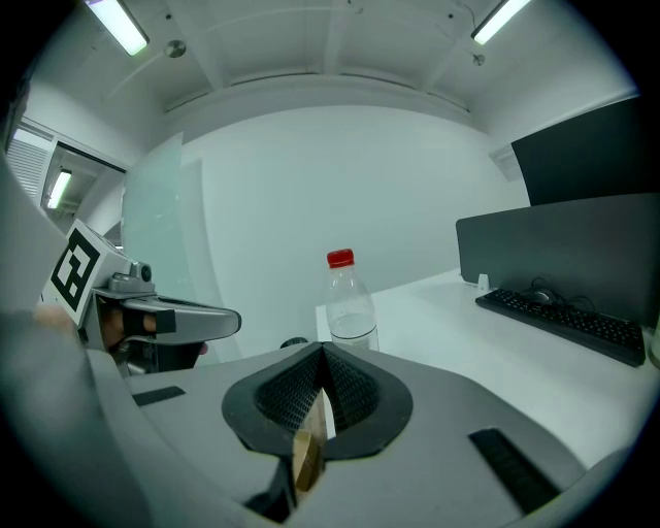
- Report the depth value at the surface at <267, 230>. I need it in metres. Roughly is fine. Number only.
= 1.2
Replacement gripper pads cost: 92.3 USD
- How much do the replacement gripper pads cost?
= 92.3 USD
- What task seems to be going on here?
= A gripper appears to be approaching a clear container on the white table, probably to pick it up or handle it.
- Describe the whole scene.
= A wide fisheye view shows a gripper in the foreground, with a clear plastic bottle with a red top standing on a white desk ahead. A black keyboard and dark panels are at the right, and another gripper-like device with a black and white marker is at the left. The room has white walls and bright ceiling lights.
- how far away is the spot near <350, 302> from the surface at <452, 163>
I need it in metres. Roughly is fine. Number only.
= 2.4
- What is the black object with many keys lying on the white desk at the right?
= Keyboard
